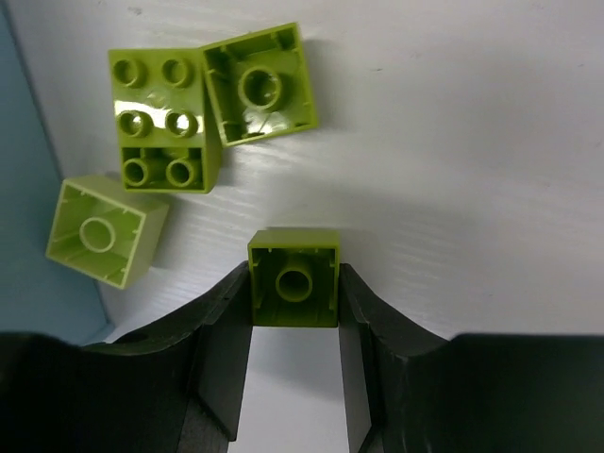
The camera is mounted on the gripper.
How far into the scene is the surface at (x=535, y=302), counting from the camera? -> Roughly 14.9 cm
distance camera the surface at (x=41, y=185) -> Roughly 13.9 cm
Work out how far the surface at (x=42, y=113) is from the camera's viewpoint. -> Roughly 14.4 cm
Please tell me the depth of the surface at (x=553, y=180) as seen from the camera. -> Roughly 13.7 cm
